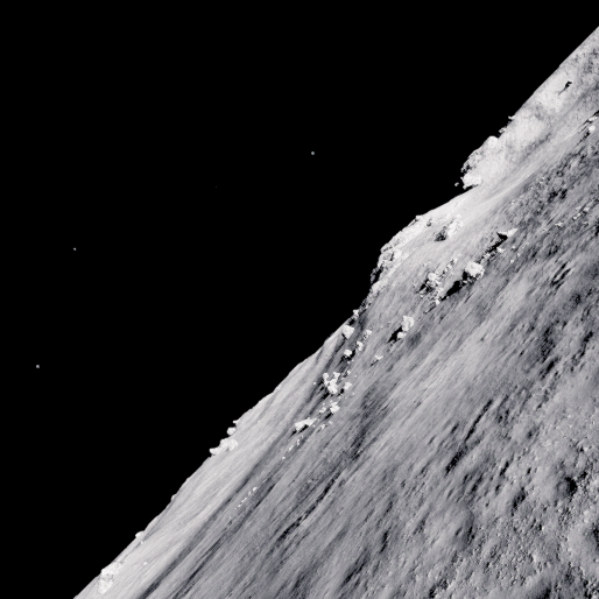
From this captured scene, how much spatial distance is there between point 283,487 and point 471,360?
56.7 feet

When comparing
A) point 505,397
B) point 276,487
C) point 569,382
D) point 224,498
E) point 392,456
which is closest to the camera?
point 569,382

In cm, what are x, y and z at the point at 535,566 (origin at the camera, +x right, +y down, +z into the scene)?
(358, 407, 537)

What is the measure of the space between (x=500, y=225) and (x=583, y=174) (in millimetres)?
16176

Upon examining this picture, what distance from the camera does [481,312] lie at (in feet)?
73.4

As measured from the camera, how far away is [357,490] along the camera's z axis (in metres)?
14.2

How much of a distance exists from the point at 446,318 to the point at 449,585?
26071 millimetres

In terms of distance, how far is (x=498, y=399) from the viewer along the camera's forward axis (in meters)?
11.3

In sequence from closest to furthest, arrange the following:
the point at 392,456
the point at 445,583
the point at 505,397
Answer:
the point at 445,583 → the point at 505,397 → the point at 392,456

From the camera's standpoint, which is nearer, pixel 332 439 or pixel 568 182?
pixel 332 439

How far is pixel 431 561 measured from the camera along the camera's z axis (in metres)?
7.29

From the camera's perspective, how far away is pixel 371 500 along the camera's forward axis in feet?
40.3

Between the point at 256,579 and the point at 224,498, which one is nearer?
the point at 256,579

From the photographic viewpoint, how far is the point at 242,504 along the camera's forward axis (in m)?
36.9

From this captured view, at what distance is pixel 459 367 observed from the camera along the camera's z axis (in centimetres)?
1732

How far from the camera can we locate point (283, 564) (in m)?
13.7

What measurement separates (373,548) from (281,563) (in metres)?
6.41

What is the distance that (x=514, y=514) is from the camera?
21.7ft

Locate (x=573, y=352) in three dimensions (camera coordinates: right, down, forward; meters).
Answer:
(7.56, 1.50, 10.20)

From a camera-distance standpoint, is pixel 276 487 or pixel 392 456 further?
pixel 276 487

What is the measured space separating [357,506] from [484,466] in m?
5.83

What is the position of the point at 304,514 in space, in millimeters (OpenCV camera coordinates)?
(264, 10243, 16939)

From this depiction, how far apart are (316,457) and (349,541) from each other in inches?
621
